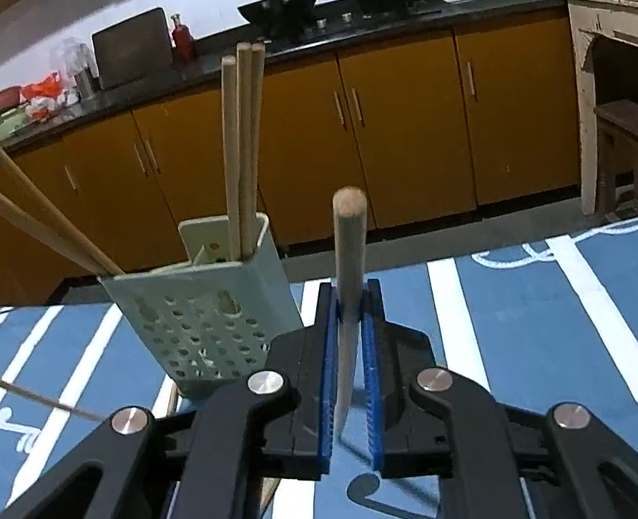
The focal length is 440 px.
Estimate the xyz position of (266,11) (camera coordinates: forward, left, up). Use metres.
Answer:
(1.375, 0.199, 0.861)

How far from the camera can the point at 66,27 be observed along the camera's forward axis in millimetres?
1779

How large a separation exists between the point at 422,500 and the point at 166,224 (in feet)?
5.288

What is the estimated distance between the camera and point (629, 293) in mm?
331

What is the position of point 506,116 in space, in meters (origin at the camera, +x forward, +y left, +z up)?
(1.331, -0.632, 0.467)

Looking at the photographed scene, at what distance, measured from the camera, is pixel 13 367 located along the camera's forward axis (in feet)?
1.527

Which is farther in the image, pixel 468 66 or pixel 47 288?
pixel 47 288

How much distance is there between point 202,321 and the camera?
0.316m

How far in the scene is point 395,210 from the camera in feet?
5.182

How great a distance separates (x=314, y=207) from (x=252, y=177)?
4.475 ft

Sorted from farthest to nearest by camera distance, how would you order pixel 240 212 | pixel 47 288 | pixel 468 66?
1. pixel 47 288
2. pixel 468 66
3. pixel 240 212

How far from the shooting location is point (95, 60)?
6.123ft

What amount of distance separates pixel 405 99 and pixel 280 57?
424 millimetres

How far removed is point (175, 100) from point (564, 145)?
139.1 cm

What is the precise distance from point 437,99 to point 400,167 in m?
0.273

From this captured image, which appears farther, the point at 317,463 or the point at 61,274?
the point at 61,274

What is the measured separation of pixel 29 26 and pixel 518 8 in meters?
2.380

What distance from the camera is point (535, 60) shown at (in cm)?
120.2

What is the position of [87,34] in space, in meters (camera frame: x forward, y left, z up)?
(1.797, 1.201, 1.069)

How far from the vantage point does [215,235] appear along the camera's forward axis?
338mm

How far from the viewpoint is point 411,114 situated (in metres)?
1.361

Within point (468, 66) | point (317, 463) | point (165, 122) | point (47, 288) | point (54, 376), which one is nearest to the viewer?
point (317, 463)
